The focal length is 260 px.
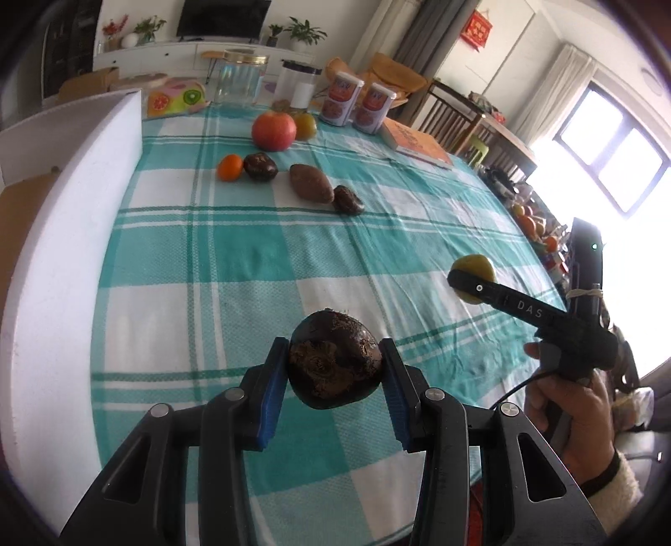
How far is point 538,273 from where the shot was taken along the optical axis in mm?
503

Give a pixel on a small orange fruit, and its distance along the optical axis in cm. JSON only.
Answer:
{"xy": [230, 167], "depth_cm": 26.8}

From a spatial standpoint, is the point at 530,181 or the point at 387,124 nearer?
the point at 387,124

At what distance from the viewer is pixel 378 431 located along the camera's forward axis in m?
0.183

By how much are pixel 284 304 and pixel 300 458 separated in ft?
0.423

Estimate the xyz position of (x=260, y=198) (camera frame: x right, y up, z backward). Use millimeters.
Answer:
(-84, 94, -287)

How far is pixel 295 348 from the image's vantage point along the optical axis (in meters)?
0.097

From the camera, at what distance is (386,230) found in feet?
1.096

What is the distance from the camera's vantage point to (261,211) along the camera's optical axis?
27.5 cm

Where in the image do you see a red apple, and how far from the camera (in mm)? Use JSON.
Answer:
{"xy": [274, 131], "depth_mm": 320}

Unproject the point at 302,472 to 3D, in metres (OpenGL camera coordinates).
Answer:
(-0.021, -0.140, -0.147)

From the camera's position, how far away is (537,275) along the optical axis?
491 mm

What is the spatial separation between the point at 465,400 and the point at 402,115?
8.768 feet

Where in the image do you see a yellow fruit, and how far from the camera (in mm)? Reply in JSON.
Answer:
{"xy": [474, 264], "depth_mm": 227}

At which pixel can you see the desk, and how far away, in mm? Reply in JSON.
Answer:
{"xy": [201, 260], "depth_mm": 215}

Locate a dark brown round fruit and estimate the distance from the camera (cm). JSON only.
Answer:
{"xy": [334, 363], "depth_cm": 9.1}

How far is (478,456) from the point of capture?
191 mm

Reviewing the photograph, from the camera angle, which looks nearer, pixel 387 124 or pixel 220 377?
pixel 220 377

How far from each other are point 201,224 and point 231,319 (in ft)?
0.359

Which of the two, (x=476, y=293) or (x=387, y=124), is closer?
(x=476, y=293)

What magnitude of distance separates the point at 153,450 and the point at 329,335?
7.1 centimetres

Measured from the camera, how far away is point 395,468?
0.166 meters
